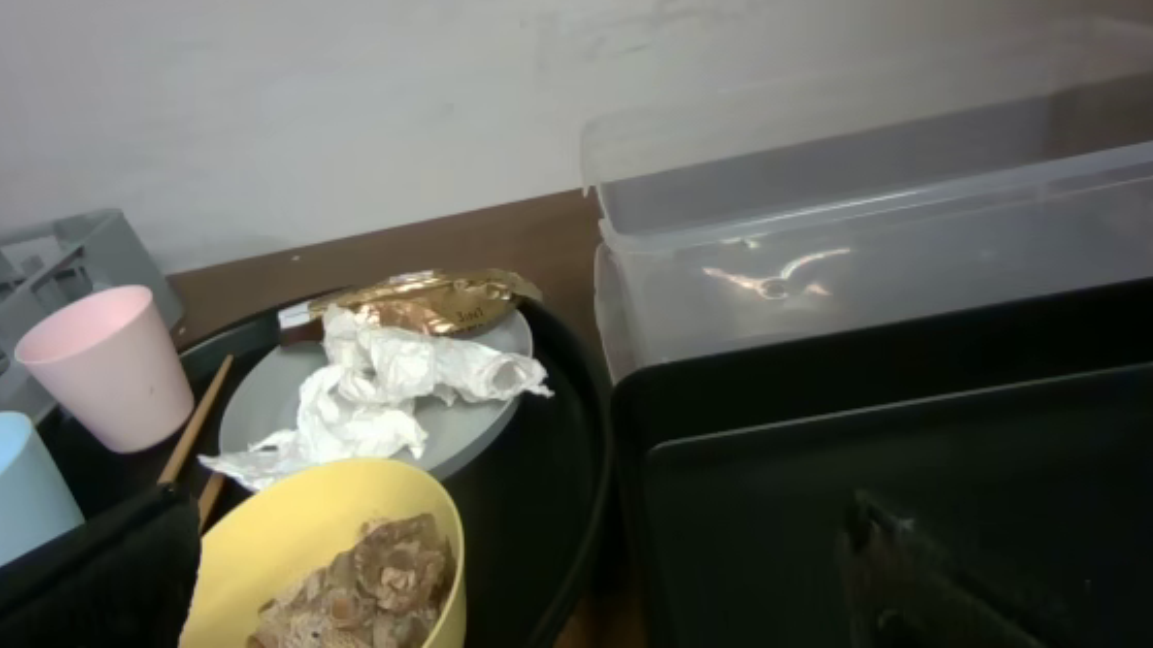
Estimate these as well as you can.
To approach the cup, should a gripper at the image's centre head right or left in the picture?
left
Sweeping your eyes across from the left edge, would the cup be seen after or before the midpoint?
before
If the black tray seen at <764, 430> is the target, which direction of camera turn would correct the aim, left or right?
right
